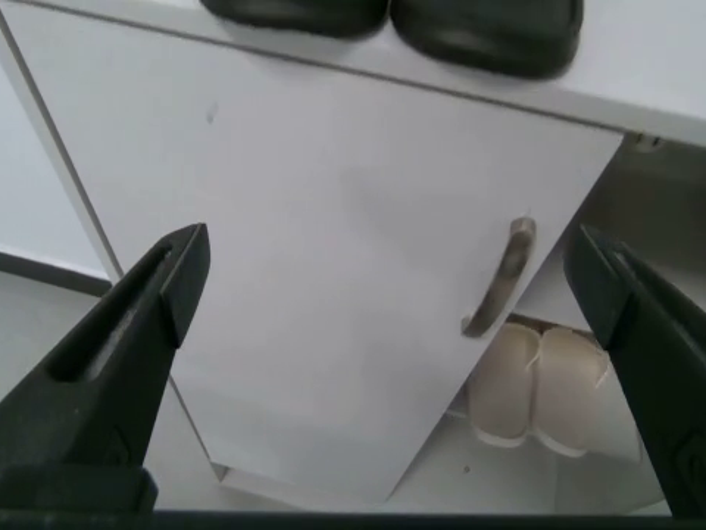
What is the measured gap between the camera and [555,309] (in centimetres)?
35.4

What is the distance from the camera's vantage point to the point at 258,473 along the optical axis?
28.10 inches

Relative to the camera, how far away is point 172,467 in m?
0.727

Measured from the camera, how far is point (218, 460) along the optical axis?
0.695 meters

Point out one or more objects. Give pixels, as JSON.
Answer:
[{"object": "door handle", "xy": [496, 280]}]
